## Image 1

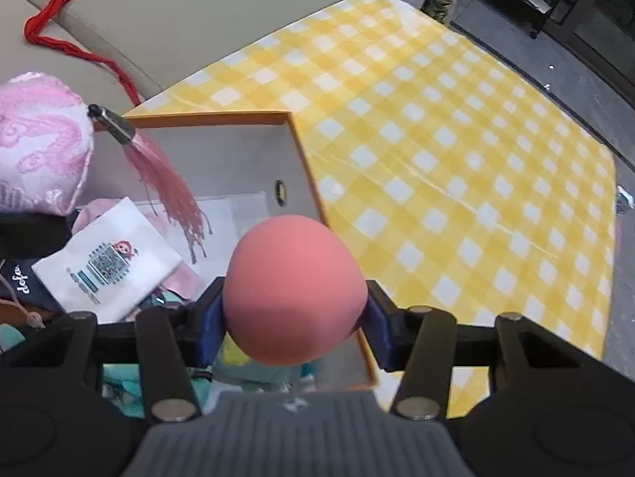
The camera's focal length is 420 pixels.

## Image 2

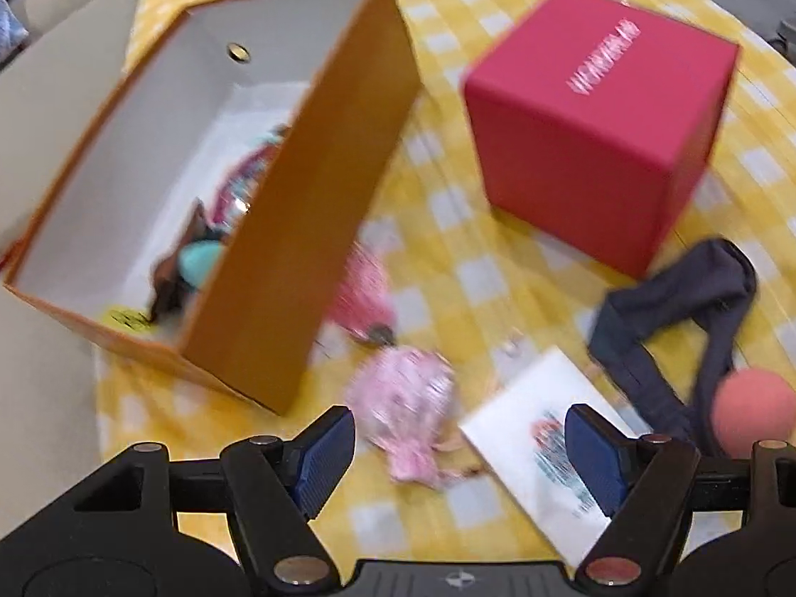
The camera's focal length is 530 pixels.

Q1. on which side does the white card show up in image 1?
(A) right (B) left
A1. B

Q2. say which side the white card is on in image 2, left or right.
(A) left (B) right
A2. B

